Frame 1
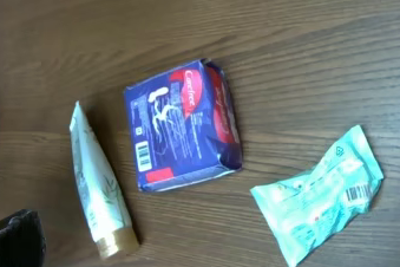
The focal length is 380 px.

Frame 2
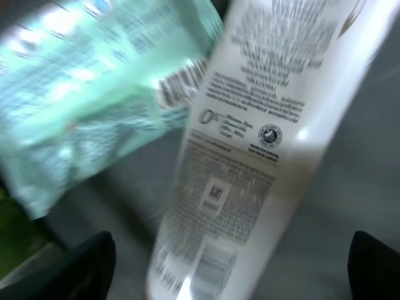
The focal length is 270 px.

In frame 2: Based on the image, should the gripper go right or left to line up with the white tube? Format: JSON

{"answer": "right"}

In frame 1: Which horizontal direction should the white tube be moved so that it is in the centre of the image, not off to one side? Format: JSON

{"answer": "right"}

